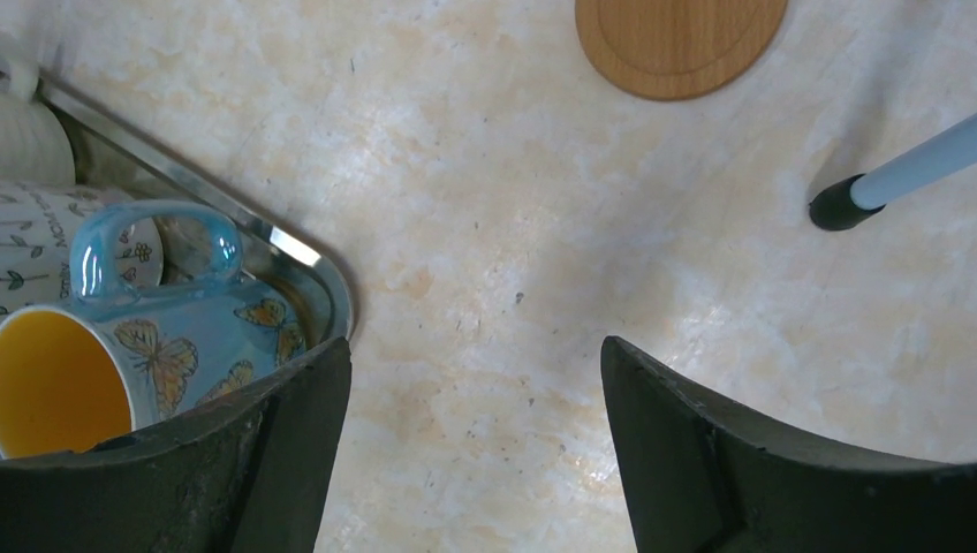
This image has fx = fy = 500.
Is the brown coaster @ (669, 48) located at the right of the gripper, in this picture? yes
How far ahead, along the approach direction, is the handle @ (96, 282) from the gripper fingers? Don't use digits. two inches
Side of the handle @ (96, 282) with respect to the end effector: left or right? left
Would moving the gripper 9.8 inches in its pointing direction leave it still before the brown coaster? no
